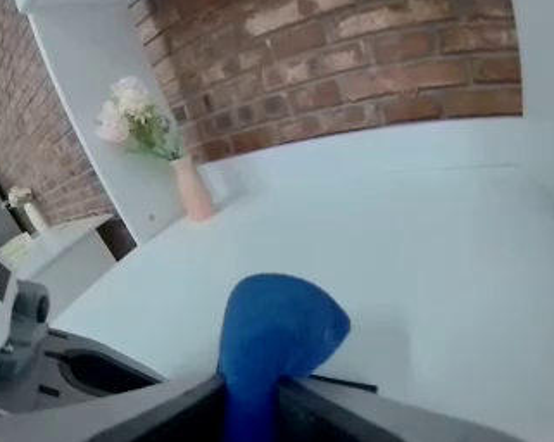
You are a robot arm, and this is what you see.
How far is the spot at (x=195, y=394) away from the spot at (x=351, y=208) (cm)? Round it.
35 cm

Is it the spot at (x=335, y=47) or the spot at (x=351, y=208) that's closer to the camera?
the spot at (x=351, y=208)

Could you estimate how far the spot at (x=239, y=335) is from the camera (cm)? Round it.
10 cm

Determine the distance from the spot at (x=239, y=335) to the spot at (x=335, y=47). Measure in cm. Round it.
54 cm

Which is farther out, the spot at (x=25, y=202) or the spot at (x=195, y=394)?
the spot at (x=25, y=202)

